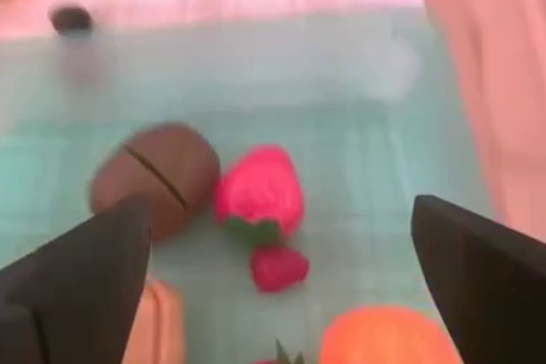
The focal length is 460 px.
**Question:** Does aligning the hand with the orange pumpkin at column 391, row 363 involve moving right?
[A] No [B] Yes
**Answer:** B

**Question:** How far apart are the fingertips and the strawberry at column 258, row 192?
[A] 9 cm [B] 6 cm
**Answer:** A

**Question:** Is the orange pumpkin at column 391, row 363 beyond where the jaws end up after a 6 cm advance along their pointing direction?
[A] Yes [B] No
**Answer:** B

